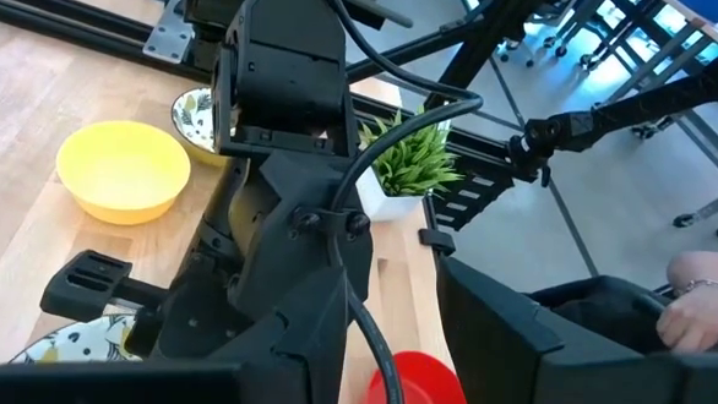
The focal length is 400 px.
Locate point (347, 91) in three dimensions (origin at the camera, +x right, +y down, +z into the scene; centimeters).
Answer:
(-0.7, -6.6, 23.7)

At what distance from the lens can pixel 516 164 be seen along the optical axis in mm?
789

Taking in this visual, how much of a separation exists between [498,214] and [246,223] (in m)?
2.210

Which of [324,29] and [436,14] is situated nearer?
[324,29]

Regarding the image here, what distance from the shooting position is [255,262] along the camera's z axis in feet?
0.540

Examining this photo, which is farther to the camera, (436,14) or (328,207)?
(436,14)

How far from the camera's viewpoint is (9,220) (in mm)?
358

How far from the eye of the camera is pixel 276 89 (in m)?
0.210

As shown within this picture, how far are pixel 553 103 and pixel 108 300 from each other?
12.292ft

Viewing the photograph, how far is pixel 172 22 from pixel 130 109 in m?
0.194

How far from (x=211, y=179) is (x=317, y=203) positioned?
14.03 inches

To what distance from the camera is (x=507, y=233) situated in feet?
7.089

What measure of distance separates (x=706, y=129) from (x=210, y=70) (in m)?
4.596

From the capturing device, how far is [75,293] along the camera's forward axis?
0.726 feet

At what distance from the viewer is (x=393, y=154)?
18.72 inches

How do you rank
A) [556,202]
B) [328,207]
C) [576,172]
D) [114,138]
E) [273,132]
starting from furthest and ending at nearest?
[576,172] > [556,202] > [114,138] > [273,132] > [328,207]

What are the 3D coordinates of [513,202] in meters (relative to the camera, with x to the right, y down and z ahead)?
(0.919, 0.004, 2.373)

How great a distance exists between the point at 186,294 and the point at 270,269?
7.8cm

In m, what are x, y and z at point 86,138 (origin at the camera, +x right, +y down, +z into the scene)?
(-0.280, -0.065, 0.399)

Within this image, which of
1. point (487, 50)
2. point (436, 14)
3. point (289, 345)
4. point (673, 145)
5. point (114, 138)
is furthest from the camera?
point (673, 145)

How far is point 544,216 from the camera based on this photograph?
7.966 feet

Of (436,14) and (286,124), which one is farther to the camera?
(436,14)

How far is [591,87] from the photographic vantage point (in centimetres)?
401.5
